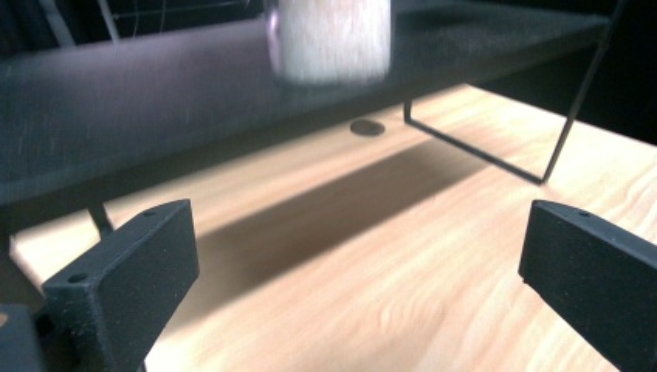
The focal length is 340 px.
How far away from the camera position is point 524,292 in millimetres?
249

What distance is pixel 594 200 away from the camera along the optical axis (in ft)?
1.063

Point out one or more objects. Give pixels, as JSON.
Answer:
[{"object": "jar", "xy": [329, 39]}]

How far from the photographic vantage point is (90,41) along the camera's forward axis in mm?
1694
